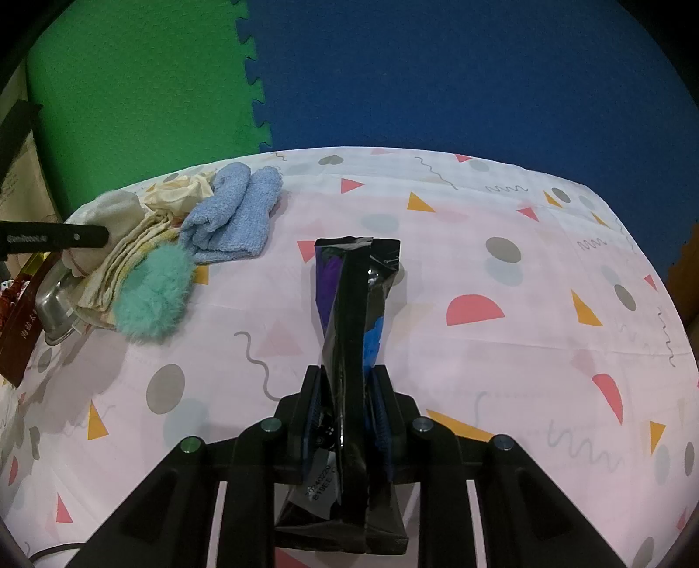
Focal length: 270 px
depth reading for the blue towel at (236,213): 8 inches
depth to point (465,171): 11 inches
distant one of the green scrunchie at (152,297), the folded cloth at (127,261): the folded cloth
distance camera to the pink patterned tablecloth at (480,350): 5 inches
farther from lens, point (448,224) or point (481,268): point (448,224)
camera-to-point (359,276) distance: 5 inches
